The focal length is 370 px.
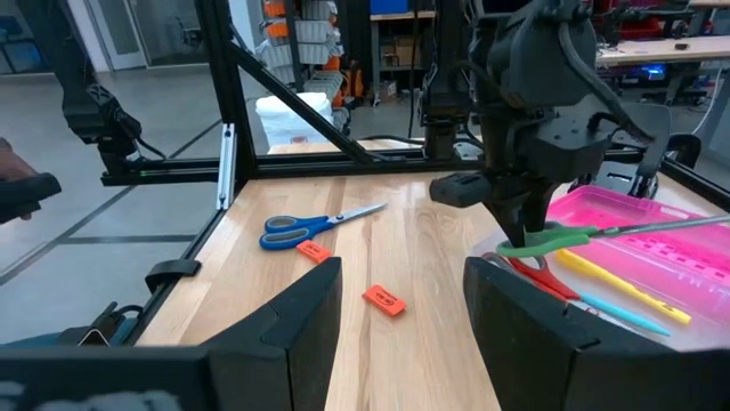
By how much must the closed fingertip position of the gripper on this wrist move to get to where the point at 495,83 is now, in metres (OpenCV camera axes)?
(0.094, -0.119, 0.191)

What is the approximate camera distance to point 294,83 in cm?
261.7

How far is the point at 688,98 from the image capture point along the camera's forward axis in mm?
3501

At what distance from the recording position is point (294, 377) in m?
0.061

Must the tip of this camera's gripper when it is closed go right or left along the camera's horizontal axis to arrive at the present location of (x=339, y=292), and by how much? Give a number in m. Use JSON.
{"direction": "left", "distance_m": 0.018}

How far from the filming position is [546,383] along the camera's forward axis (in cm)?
6.5

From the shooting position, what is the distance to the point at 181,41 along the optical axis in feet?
16.643

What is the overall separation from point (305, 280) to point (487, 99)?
0.301 m

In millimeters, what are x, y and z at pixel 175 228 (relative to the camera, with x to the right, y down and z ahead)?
(-1149, 130, 2199)

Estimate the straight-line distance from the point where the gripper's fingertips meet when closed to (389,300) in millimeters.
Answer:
282

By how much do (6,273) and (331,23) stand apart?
2.455m

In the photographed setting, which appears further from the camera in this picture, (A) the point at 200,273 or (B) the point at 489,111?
(A) the point at 200,273

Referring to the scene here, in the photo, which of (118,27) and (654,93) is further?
(118,27)

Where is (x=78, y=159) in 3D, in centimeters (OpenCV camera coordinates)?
(-255.6, -42.4, 322.9)

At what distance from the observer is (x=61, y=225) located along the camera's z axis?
228.0cm

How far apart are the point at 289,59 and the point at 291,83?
164 millimetres

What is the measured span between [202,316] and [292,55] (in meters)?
2.422

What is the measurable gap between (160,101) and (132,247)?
3.107 meters

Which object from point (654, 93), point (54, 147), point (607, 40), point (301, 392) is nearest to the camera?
point (301, 392)

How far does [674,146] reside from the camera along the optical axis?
634 mm

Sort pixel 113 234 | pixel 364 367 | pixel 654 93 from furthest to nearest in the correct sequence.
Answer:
pixel 654 93 > pixel 113 234 > pixel 364 367

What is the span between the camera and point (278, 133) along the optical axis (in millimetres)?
2254

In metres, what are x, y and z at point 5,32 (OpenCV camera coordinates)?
(-4.667, -2.251, 4.735)

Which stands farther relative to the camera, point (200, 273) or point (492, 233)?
point (492, 233)

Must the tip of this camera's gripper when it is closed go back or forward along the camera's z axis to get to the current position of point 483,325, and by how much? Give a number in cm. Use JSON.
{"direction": "back", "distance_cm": 1.8}

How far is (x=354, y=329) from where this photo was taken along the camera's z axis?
35.7cm

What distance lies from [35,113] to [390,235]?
5.546 m
